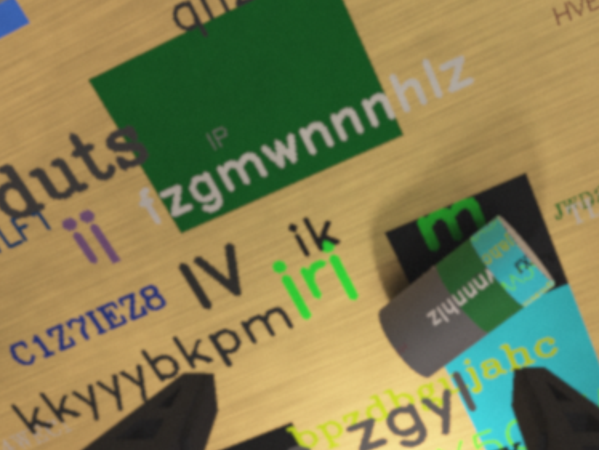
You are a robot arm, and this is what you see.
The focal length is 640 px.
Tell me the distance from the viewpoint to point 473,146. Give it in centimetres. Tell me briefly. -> 23.8 centimeters or so.
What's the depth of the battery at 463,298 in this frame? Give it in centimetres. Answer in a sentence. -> The camera is 22.9 centimeters from the battery at 463,298.
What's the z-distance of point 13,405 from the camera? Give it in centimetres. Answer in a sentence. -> The camera is 30.1 centimeters from point 13,405.
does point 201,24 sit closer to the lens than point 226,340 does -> Yes
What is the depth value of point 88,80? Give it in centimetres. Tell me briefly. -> Estimated at 24.1 centimeters.
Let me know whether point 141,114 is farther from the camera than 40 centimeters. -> No
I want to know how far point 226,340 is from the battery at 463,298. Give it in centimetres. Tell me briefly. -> roughly 10.6 centimeters
